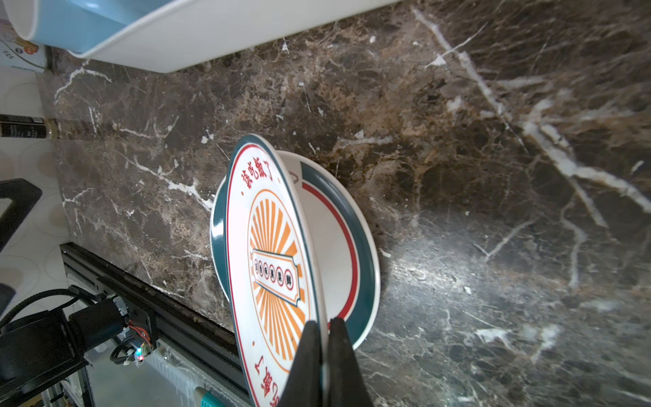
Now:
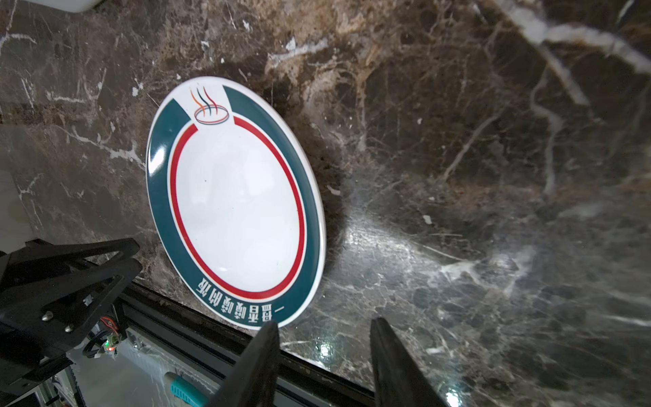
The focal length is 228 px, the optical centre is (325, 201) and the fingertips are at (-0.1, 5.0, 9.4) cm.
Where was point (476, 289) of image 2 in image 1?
[506, 353]
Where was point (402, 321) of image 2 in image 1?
[438, 370]
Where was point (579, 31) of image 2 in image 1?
[601, 174]
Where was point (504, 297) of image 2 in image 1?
[531, 362]
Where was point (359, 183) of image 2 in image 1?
[409, 251]
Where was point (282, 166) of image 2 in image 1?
[343, 228]
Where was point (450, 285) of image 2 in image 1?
[483, 346]
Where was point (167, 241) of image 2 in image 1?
[220, 268]
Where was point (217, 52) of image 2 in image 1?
[291, 126]
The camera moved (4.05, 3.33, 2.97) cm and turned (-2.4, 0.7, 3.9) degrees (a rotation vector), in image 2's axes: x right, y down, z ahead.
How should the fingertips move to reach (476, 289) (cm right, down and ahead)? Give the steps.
Match in image 1: (506, 353)
Lens distortion: small, but non-square pixels can throw off triangulation
Estimated depth ≈ 12.4 cm
Right of the camera ≈ 8.2 cm
Down from the camera ≈ 4.5 cm
From the fingertips = (right, down, depth) − fingertips = (8.2, 4.5, 12.4) − (-0.1, 5.0, 9.4) = (8.3, -0.5, 3.0) cm
Between the fingers? no
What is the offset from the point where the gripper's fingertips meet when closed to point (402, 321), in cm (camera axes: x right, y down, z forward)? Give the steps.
Match in image 1: (438, 370)
Lens distortion: small
Corrected for the turn = (438, 370) rotated by (2.4, -0.7, -3.9) degrees = (442, 347)
Shift in x = 442 − 402 = 40 px
Pixels from centre = 442 − 325 = 117 px
Depth = (focal length × move right − pixels from centre × move ahead) / shift = (228 × 4.05 − 117 × 2.97) / 40 = (923.4 − 347.49) / 40 = 575.91 / 40 = 14.4 cm
Right of the camera ≈ 4.9 cm
Down from the camera ≈ 7.1 cm
From the fingertips = (right, down, depth) − fingertips = (4.9, 7.1, 14.4) − (-0.1, 5.0, 9.4) = (5.0, 2.1, 5.0) cm
Between the fingers? no
